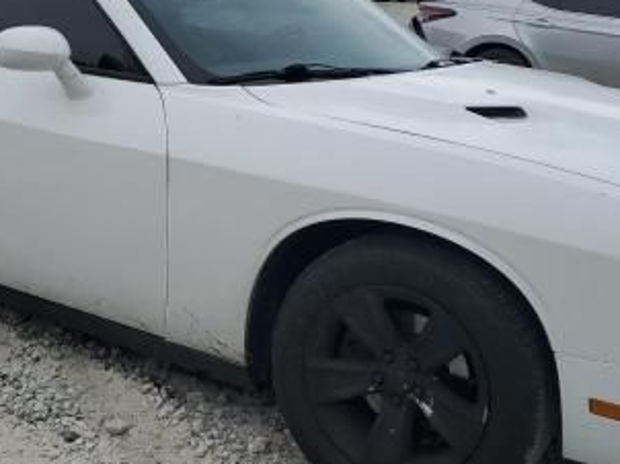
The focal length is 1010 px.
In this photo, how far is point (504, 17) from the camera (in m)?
8.30

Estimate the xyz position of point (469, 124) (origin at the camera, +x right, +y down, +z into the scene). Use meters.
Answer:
(0.42, -0.29, 2.71)

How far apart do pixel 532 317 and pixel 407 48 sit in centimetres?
154

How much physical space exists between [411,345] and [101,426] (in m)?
1.09

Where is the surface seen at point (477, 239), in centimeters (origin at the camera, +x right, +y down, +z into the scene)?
(39, 2, 242)

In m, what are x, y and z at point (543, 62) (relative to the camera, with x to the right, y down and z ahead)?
(1.83, -1.33, 8.08)

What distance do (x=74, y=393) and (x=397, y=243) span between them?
1.32 metres

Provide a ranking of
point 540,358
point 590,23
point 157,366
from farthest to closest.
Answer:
point 590,23 > point 157,366 > point 540,358

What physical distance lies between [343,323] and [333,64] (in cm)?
99

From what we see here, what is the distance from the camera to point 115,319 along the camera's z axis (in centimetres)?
311

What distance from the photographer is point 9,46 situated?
2.84m

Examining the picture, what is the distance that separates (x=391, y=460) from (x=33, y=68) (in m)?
1.48

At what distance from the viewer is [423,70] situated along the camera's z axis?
3.42m

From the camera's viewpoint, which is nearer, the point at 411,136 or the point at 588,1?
the point at 411,136

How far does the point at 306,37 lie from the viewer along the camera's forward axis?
132 inches

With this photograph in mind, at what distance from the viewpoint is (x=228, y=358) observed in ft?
9.55

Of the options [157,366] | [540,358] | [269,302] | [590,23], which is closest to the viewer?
[540,358]

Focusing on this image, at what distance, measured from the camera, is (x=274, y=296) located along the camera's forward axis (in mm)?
2834

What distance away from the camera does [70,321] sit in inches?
128

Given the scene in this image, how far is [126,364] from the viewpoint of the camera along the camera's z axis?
11.4 feet

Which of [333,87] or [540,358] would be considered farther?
[333,87]

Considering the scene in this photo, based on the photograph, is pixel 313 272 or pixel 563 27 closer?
pixel 313 272

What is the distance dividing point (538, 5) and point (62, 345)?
585 centimetres
